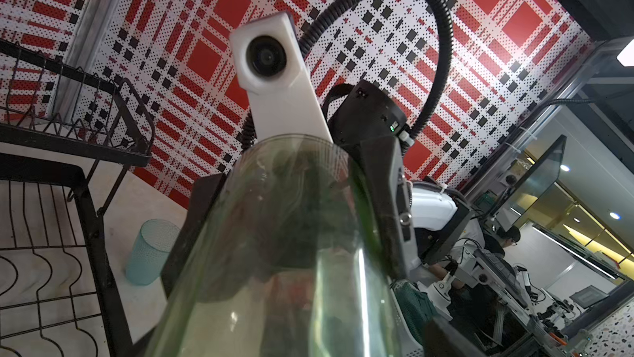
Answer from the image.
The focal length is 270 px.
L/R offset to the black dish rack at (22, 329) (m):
0.353 left
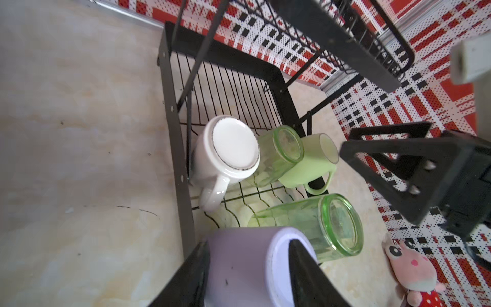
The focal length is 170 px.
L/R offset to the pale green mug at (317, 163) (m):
0.118 right
